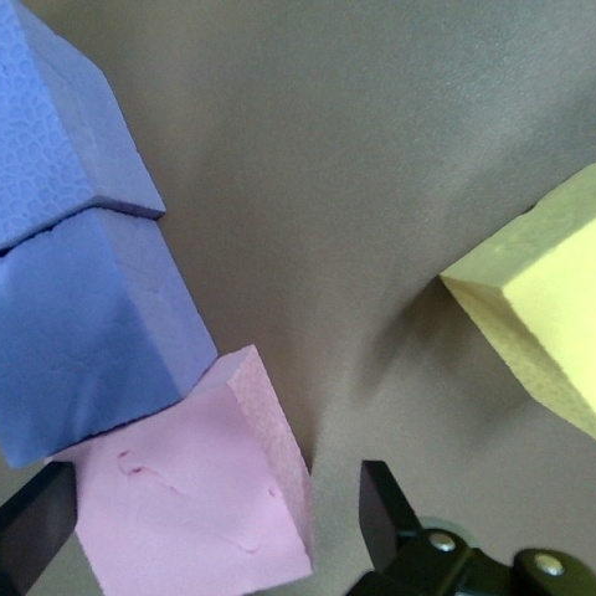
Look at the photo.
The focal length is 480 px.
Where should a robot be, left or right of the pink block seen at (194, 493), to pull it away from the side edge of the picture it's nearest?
right
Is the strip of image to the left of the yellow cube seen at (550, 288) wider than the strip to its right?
yes
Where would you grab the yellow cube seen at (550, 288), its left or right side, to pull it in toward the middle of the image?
left
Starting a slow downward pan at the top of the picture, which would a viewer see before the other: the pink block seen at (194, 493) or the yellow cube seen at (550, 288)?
the yellow cube
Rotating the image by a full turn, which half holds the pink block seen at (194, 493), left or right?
left
